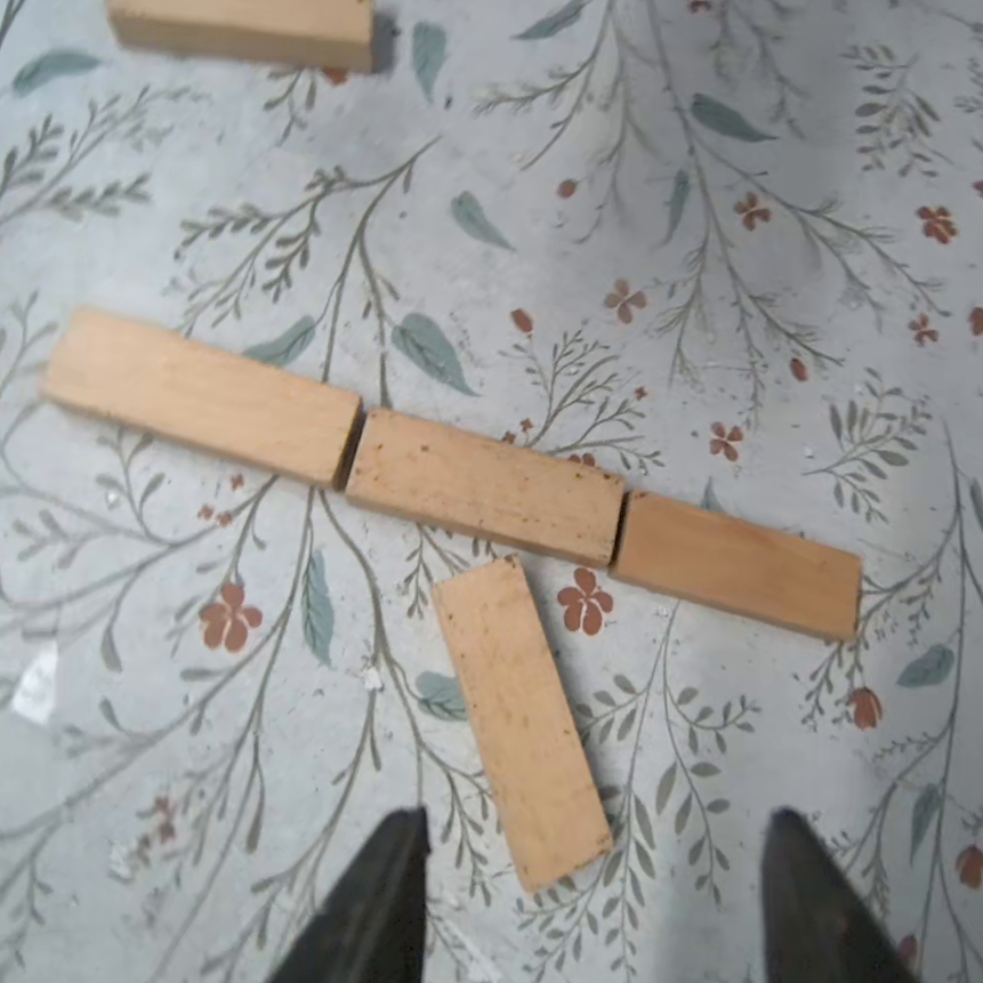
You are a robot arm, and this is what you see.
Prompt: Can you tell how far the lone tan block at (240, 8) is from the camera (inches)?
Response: About 9.4 in.

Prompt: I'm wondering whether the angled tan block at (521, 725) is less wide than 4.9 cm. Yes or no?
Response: Yes.

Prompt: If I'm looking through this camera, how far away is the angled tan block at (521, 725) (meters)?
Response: About 0.201 m.

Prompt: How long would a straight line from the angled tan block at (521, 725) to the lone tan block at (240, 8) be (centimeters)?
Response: About 21.8 cm.

